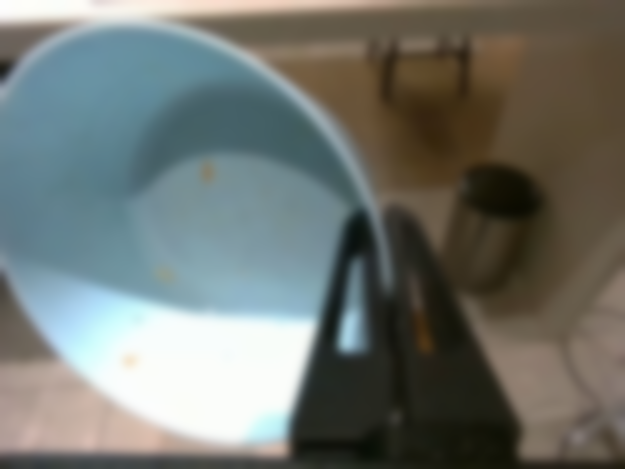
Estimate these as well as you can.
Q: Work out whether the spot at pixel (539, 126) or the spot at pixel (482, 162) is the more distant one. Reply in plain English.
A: The spot at pixel (482, 162) is more distant.
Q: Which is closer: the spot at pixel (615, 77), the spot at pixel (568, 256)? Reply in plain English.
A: The spot at pixel (615, 77), I think.
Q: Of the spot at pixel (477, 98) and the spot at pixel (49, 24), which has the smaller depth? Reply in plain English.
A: The closer one is the spot at pixel (49, 24).
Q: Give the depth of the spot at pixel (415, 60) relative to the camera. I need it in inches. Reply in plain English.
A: Roughly 86.2 inches.
